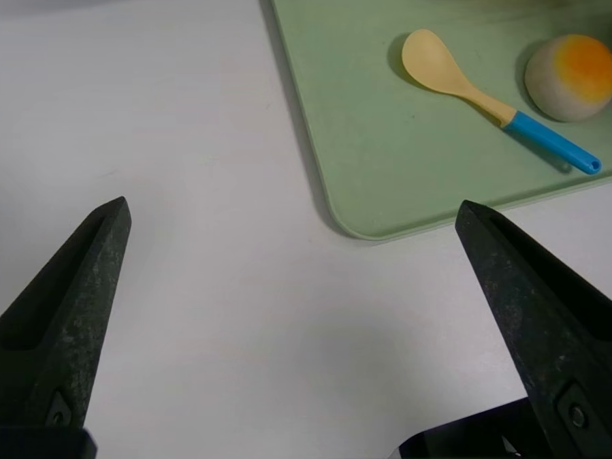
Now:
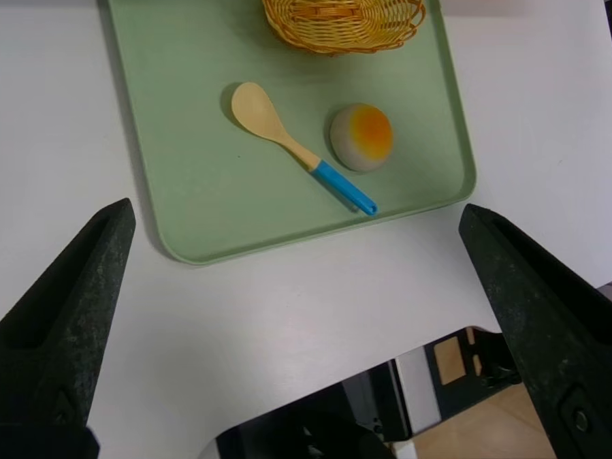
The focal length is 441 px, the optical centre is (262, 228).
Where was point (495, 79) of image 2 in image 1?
out of view
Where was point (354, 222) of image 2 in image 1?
[568, 184]
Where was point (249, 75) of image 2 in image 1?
[421, 21]
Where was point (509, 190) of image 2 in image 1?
out of view
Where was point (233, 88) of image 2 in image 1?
[403, 40]
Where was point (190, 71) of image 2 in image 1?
[353, 29]
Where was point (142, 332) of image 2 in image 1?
[317, 316]
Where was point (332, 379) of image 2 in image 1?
hidden
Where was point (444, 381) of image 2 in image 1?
out of view
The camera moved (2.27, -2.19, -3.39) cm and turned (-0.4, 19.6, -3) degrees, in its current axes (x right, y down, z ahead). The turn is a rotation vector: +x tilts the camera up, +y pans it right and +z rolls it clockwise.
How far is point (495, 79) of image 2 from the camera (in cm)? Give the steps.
In image 1: out of view, so can't triangulate
Depth ≈ 55.9 cm
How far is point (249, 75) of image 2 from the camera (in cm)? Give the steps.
In image 1: (421, 21)
Lens distortion: small
Without the rotation = (421, 21) rotated by (0.4, -19.6, 3) degrees = (274, 35)
Parallax in y = 35 − 75 = -40 px
Pixels from centre = 35 − 228 = -193 px
Depth = (focal length × move down − pixels from centre × move ahead) ÷ parallax = (441 × (-2.19) − (-193) × (-3.39)) ÷ (-40) = (-965.79 − 654.27) ÷ (-40) = -1620.06 ÷ (-40) = 40.5 cm
